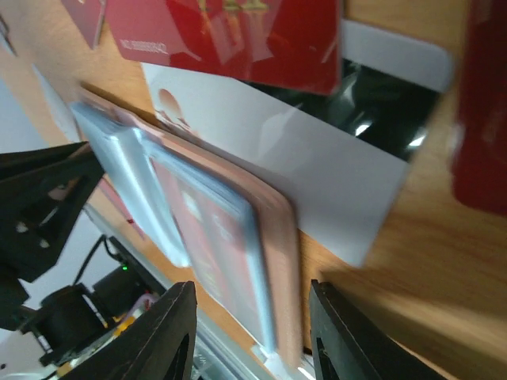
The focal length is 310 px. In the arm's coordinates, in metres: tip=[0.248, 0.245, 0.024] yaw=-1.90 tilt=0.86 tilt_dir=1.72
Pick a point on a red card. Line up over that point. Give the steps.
Red card: pixel (275, 43)
Spot straight below the gripper: (279, 273)
Error right in the picture ≈ -0.009 m
Error up in the picture ≈ 0.070 m
Picture right, in the arm's axes = (cos(yaw), sin(yaw)) = (cos(-1.90), sin(-1.90)) = (-0.323, -0.946)
Picture up, in the arm's axes = (-sin(yaw), cos(yaw)) = (0.946, -0.323)
Move = error right × picture right + error up × picture up = -0.009 × (-0.323, -0.946) + 0.070 × (0.946, -0.323) = (0.069, -0.014) m
Goal = tip + move = (0.248, 0.245) + (0.069, -0.014) = (0.317, 0.231) m
Length of the move = √(0.069² + (-0.014)²) = 0.070 m
Lined up before the move (within 0.02 m)? 0.070 ≥ 0.02, so no
